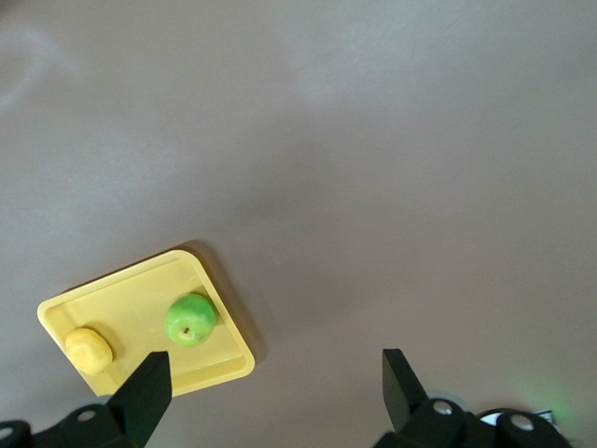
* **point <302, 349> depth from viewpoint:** 653 millimetres
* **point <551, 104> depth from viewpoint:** 467 millimetres
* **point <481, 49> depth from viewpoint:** 453 millimetres
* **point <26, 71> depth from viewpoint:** 517 millimetres
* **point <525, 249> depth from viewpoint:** 543 millimetres
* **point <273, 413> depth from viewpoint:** 719 millimetres
